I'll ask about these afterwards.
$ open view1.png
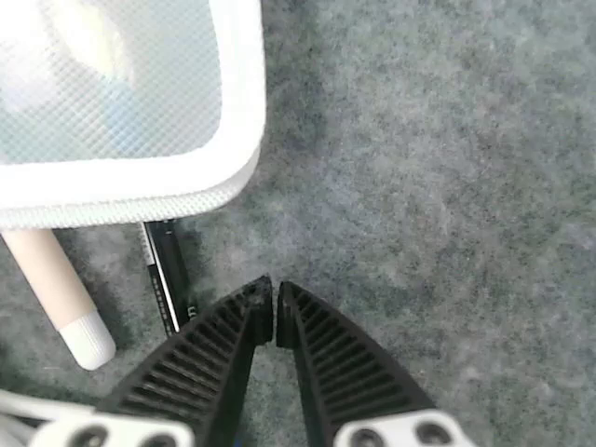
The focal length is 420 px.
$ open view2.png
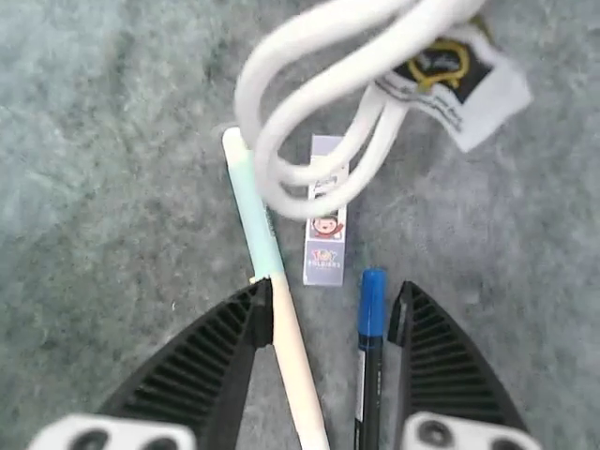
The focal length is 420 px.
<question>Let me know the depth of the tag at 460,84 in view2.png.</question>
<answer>Estimated at 9.8 centimeters.</answer>
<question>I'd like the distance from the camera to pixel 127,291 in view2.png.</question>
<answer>I'd estimate 18.1 centimeters.</answer>
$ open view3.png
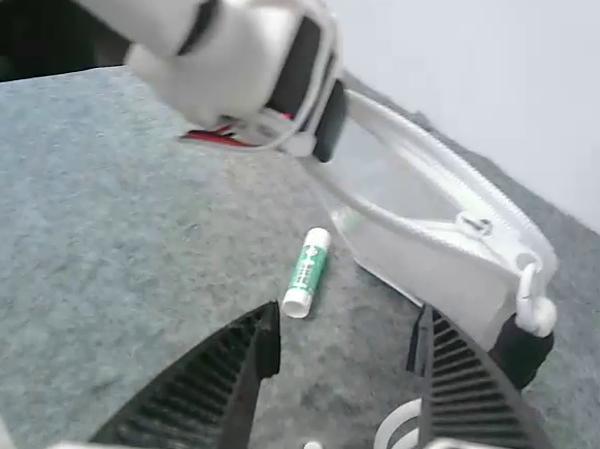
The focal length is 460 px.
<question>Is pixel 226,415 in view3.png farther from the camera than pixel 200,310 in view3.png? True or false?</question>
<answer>False</answer>
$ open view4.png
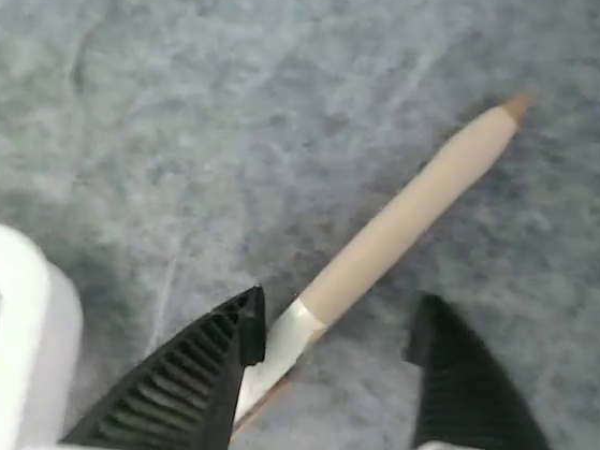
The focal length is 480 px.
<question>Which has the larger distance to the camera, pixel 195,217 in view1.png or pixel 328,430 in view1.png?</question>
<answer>Pixel 195,217 in view1.png.</answer>
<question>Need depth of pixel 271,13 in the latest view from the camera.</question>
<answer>Looks like 17.1 centimeters.</answer>
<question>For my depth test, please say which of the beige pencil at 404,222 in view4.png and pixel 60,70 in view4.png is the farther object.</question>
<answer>Pixel 60,70 in view4.png is farther.</answer>
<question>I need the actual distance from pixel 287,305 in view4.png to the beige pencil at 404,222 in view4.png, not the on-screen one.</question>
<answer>Roughly 5.2 centimeters.</answer>
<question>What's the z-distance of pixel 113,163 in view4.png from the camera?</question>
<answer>17.6 centimeters or so.</answer>
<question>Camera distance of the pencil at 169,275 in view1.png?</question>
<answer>Roughly 13.0 centimeters from the viewpoint.</answer>
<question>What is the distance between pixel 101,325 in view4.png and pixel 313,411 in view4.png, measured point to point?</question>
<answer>About 8.2 centimeters.</answer>
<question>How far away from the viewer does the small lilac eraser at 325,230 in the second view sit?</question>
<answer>Approximately 16.6 centimeters.</answer>
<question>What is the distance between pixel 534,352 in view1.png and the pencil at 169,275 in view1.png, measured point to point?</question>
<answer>~12.0 centimeters</answer>
